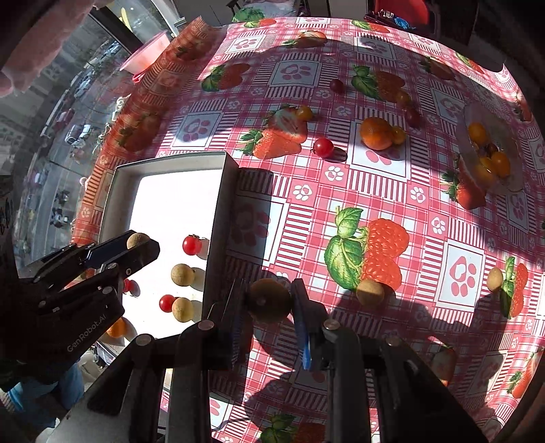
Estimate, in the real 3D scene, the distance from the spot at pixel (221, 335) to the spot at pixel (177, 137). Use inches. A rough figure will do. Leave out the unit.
12
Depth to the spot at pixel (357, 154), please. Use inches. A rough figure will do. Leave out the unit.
8
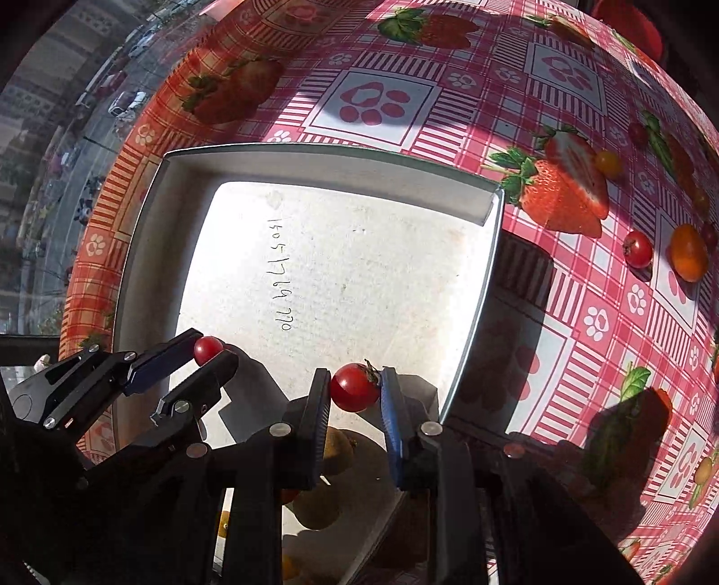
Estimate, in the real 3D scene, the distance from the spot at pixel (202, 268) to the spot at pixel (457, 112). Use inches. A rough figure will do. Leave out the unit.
7
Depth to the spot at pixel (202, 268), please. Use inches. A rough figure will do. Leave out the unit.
6
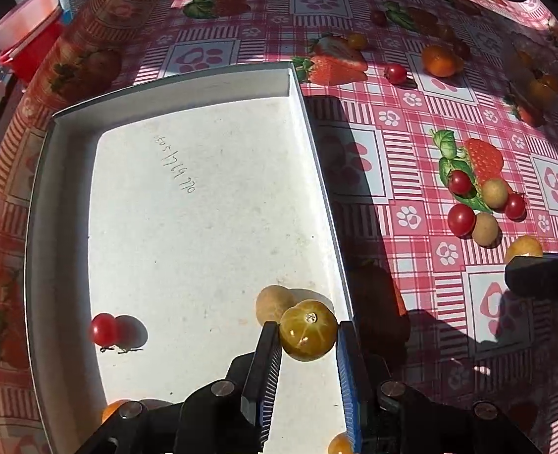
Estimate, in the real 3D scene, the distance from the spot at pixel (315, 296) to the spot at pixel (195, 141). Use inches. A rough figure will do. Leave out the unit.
6
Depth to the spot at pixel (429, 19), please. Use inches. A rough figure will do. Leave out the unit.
12
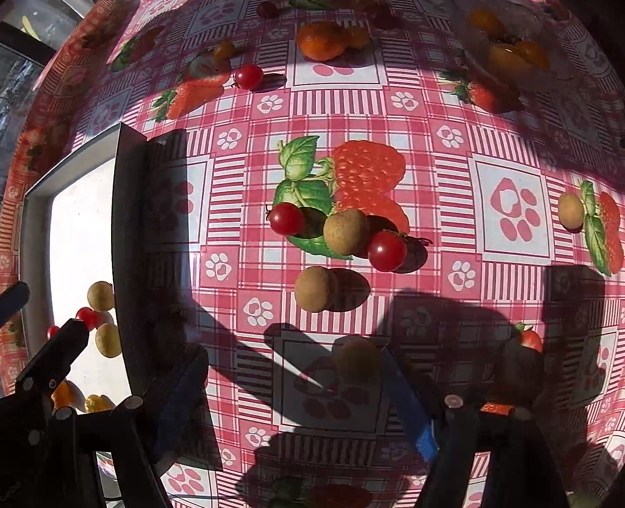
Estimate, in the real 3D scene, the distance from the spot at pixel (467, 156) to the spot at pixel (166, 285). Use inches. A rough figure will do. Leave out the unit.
9
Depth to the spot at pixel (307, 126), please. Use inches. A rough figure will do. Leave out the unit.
7
